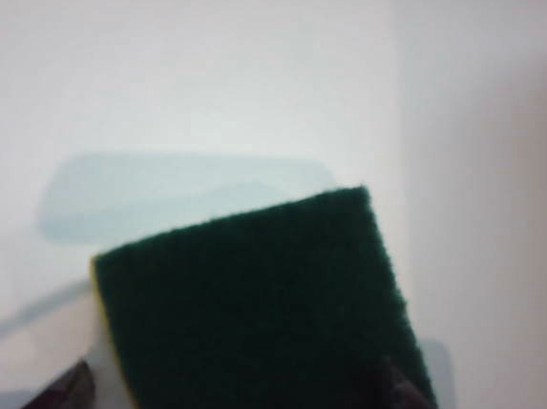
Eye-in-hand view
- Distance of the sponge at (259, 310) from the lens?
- 3.8 inches.
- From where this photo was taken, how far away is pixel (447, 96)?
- 6.7 inches.
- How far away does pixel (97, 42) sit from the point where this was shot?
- 4.9 inches.
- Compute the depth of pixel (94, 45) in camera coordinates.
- 4.9 inches.
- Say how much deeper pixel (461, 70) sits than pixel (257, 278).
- 3.1 inches.
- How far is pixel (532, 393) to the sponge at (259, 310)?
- 4.5 inches.
